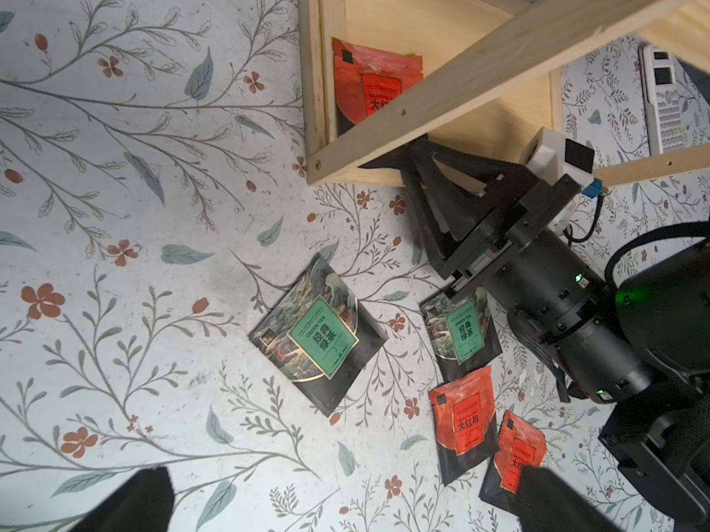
Prompt: Give me the depth of pixel [225, 337].
[1] 420mm [2] 245mm
Response: 2

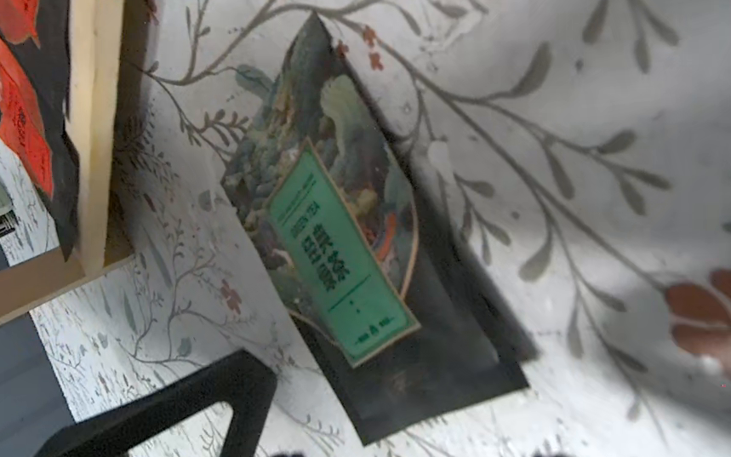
Prompt: Give me the depth of the green tea bag located at [363, 260].
[1] 266mm [2] 141mm [3] 501mm
Response: 2

